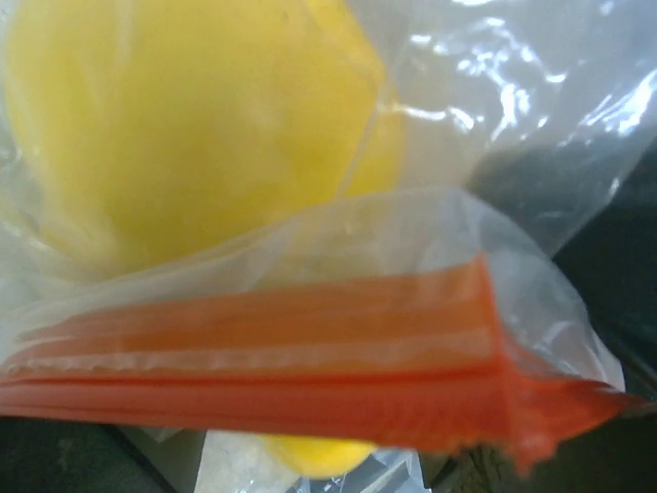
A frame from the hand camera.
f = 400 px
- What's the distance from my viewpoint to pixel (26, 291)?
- 0.104m
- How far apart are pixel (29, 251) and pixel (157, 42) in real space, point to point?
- 0.062m
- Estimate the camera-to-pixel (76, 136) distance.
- 0.092m
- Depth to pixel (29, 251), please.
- 0.101m
